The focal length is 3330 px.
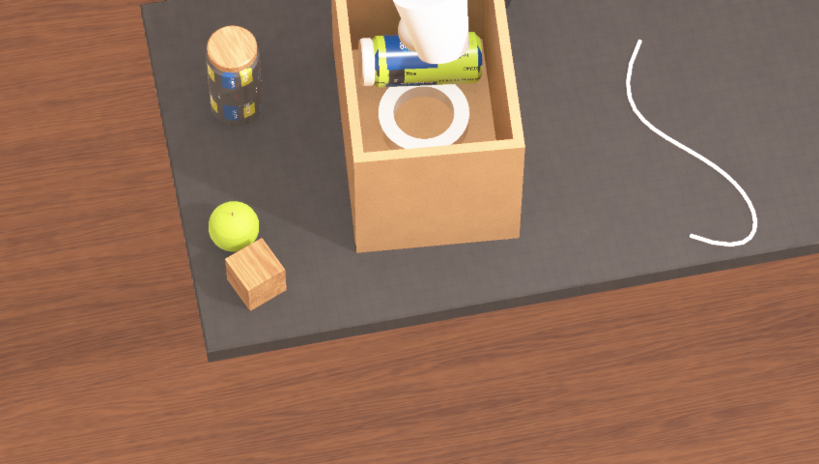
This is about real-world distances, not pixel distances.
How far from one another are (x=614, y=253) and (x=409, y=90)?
0.33m

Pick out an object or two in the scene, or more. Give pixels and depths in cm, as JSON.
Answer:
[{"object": "jar", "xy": [409, 69], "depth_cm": 408.8}]

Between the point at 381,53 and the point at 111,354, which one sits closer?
the point at 381,53

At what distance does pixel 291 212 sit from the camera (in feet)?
13.40

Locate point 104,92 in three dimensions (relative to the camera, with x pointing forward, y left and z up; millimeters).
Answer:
(5216, 477, 219)

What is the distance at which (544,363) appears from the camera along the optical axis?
4989 millimetres

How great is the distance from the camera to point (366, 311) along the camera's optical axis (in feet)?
13.18

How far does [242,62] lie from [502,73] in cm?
32.2

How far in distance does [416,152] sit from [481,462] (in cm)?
113.0

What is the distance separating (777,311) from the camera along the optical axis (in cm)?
503.2

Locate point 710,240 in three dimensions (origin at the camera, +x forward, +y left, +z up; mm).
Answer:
(4062, -367, -10)

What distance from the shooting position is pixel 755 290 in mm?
5050

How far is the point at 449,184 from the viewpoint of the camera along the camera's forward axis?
3932 millimetres

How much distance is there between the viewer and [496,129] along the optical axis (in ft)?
13.46

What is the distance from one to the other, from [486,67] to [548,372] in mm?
914

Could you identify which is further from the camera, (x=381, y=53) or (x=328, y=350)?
(x=328, y=350)

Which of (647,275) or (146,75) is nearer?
(647,275)

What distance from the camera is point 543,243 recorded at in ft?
13.34
